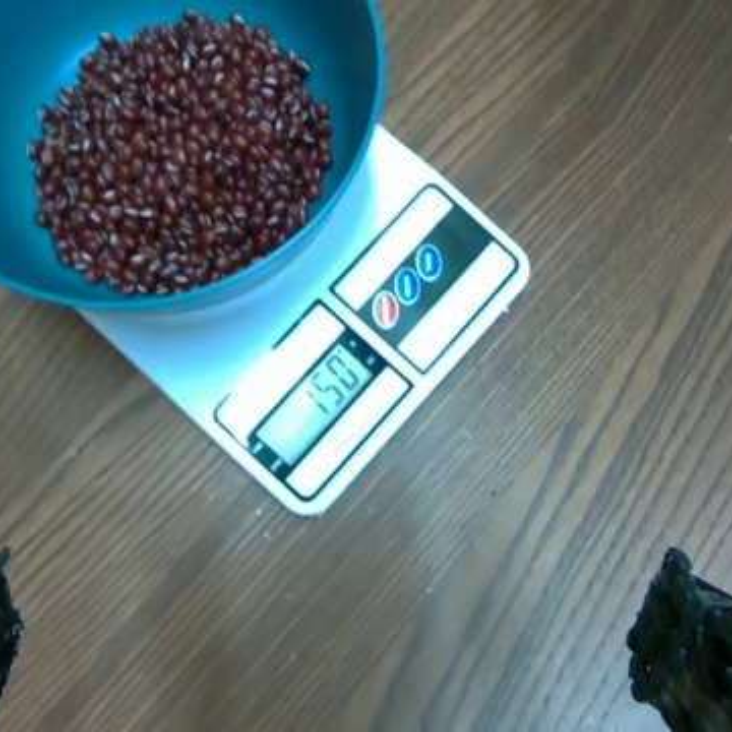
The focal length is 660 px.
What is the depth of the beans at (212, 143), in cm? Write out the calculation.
Real size ≈ 12.1 cm
Endpoints: (37, 192), (325, 113)
Size in pixels = sqrt((325 - 37)^2 + (192 - 113)^2) = 299 px
Distance = focal length * real size / size in pixels = 660 * 12.1 / 299 = 26.7 cm
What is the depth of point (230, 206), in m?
0.26
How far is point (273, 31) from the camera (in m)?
0.28
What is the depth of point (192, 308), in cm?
22.6
